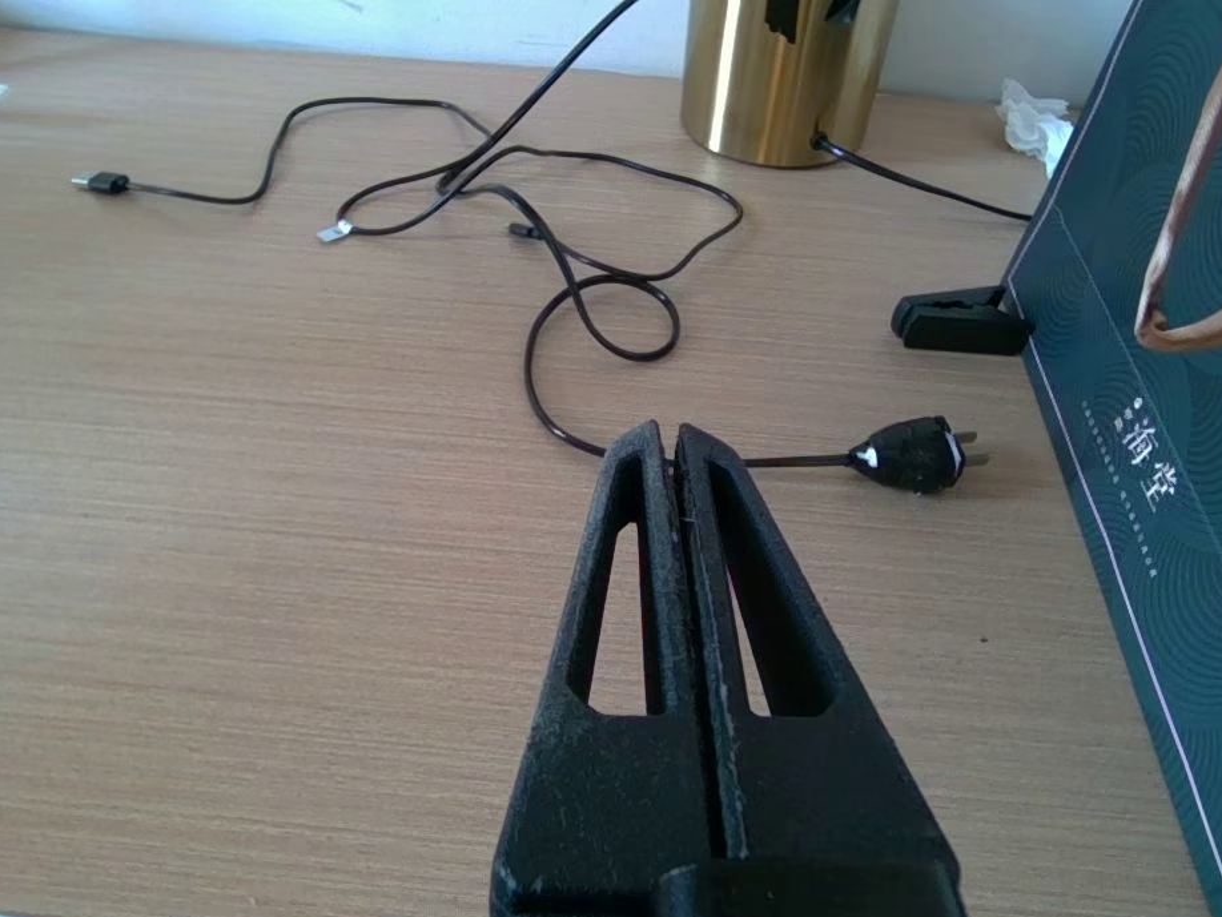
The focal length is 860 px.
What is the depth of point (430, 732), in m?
0.283
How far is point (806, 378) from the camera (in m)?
0.398
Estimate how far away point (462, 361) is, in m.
0.399
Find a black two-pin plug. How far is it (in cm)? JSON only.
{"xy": [916, 457], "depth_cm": 33.9}
